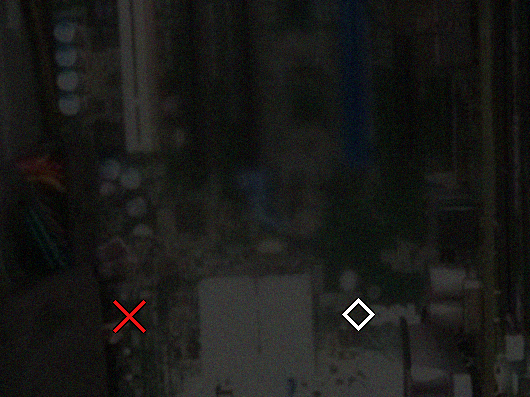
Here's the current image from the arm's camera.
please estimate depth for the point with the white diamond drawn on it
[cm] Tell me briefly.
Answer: Depth: 31.5 centimeters.
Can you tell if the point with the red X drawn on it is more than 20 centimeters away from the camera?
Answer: Yes.
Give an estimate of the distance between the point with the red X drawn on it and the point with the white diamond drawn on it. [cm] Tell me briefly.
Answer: About 9.1 centimeters, straight-line.
